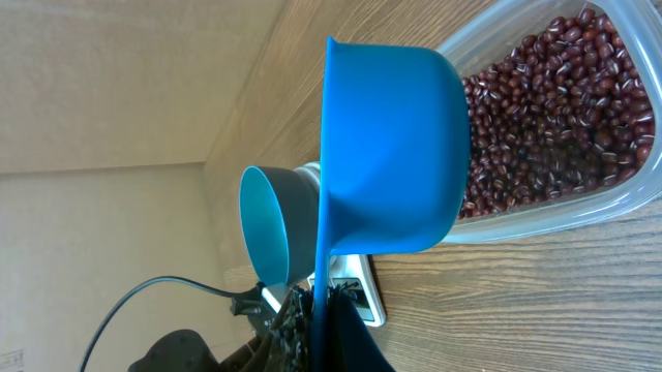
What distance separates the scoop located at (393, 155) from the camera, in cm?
9.2
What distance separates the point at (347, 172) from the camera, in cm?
9.1
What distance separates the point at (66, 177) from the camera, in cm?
85.2
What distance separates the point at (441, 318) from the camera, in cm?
32.3
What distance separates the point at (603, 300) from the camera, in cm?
20.6
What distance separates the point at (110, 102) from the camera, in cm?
63.7
